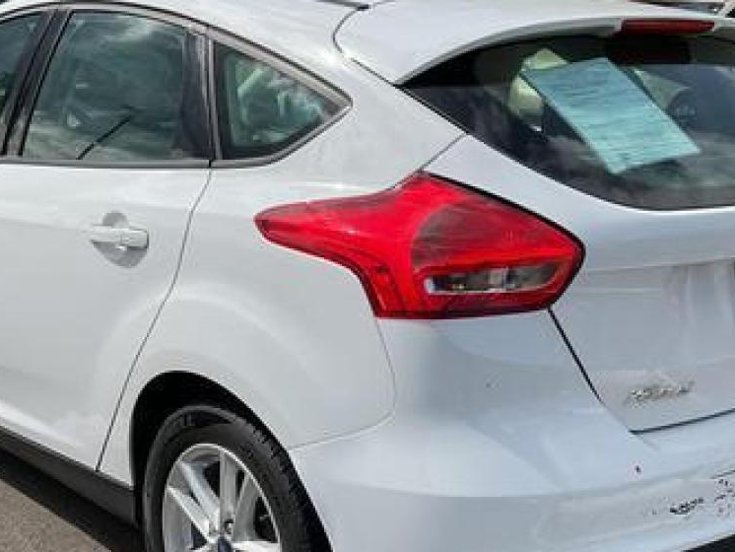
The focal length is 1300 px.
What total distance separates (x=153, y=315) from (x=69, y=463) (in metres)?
0.67

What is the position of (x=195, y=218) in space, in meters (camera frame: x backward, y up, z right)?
(-2.96, 0.13, -0.39)

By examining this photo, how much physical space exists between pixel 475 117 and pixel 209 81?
30.2 inches

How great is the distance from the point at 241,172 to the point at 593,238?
0.84m

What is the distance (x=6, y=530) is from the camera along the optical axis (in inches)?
156

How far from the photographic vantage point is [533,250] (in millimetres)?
2540

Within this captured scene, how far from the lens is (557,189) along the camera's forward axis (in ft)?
8.61

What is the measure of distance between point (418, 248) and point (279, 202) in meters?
0.41

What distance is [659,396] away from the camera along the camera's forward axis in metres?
2.67

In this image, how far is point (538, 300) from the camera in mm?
2539

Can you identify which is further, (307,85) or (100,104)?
(100,104)

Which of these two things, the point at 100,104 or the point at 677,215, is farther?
the point at 100,104

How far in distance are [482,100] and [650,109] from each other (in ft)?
1.45

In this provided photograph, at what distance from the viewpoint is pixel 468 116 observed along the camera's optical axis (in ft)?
8.96

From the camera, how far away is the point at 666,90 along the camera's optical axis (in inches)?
120

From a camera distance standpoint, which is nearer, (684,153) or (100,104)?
(684,153)

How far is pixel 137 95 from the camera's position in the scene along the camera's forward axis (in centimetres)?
340

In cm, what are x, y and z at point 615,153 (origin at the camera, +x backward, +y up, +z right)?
(-278, 26, 53)

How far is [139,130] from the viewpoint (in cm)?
334

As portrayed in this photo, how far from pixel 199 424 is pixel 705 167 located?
4.19ft

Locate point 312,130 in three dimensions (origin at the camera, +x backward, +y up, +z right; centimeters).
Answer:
(-285, 32, -12)
